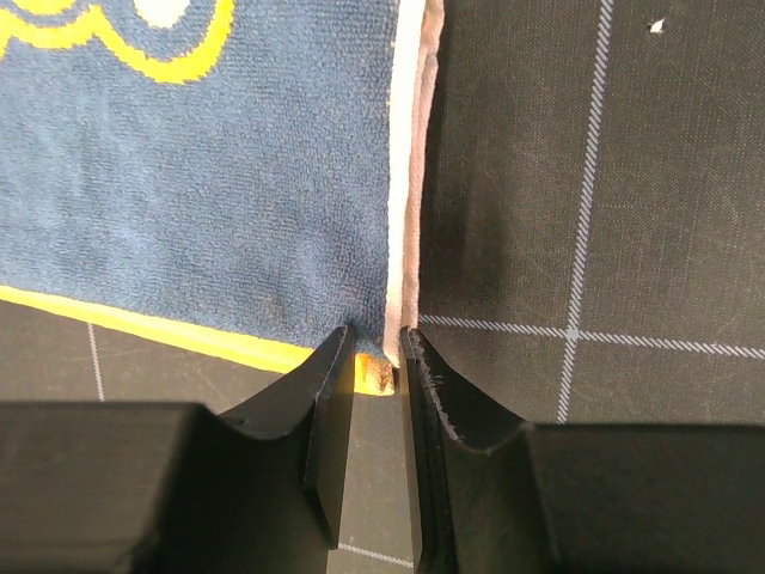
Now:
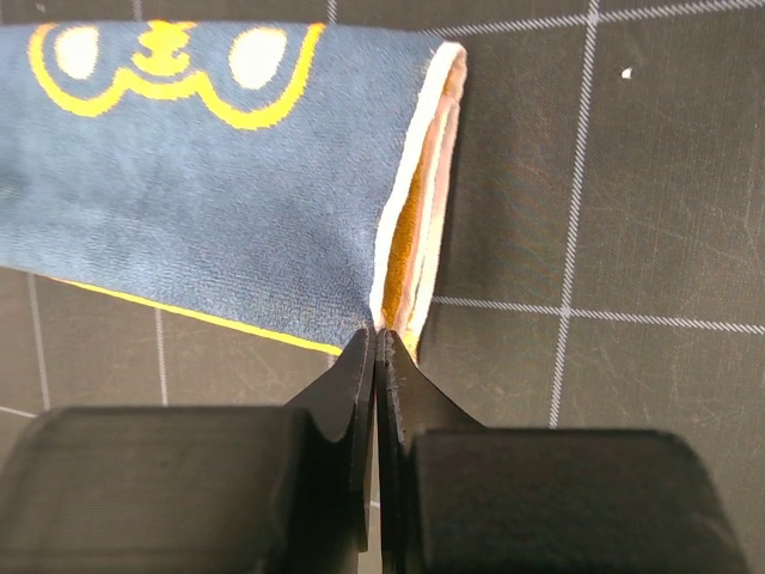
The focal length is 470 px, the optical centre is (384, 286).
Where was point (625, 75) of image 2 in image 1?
[655, 29]
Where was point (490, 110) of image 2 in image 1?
[477, 79]
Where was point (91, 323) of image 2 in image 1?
[17, 339]
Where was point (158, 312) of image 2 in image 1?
[91, 328]
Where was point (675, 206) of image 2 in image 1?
[717, 203]
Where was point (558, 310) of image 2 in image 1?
[563, 332]
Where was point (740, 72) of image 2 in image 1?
out of view
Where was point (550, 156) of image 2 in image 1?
[554, 138]
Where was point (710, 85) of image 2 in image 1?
out of view
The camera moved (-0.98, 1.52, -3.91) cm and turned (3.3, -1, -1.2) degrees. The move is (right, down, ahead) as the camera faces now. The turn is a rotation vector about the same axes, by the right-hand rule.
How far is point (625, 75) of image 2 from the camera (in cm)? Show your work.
Match in image 1: (655, 29)
Lens distortion: small
Without the rotation = (655, 29) rotated by (-3.3, 1, 1.2) degrees = (663, 66)
Parallax in x = 663 - 625 = 38 px
Pixels from centre = 663 - 384 = 279 px
Depth = (focal length * move right - pixels from centre * move ahead) / parallax = (470 * (-0.98) - 279 * (-3.91)) / 38 = (-460.6 - (-1090.89)) / 38 = 630.29 / 38 = 16.6 cm
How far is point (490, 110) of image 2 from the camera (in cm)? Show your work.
Match in image 1: (477, 79)
Lens distortion: small
Without the rotation = (477, 79) rotated by (-3.3, 1, 1.2) degrees = (487, 112)
Parallax in x = 487 - 490 = -3 px, too small to triangulate
Depth: about 18.4 cm
